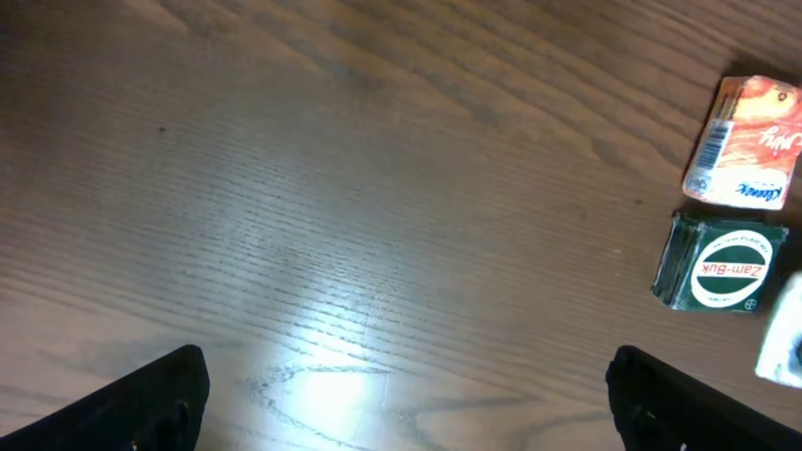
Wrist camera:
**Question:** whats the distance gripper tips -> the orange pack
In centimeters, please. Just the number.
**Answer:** 25.7

